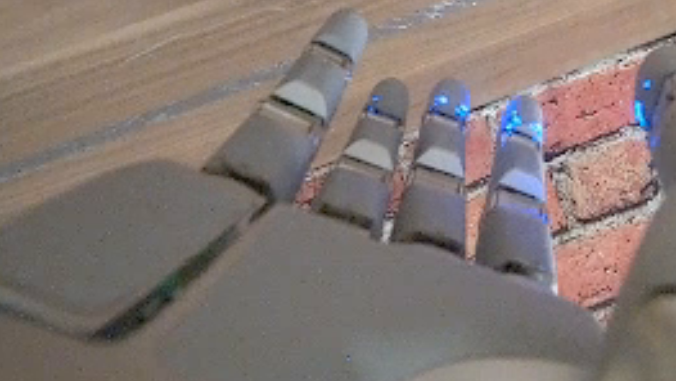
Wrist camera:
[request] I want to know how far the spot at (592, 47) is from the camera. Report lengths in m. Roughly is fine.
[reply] Close to 0.44 meters.
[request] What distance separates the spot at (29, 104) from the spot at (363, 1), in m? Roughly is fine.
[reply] Roughly 0.13 meters in a straight line.
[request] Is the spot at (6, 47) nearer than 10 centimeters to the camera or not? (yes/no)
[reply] No.
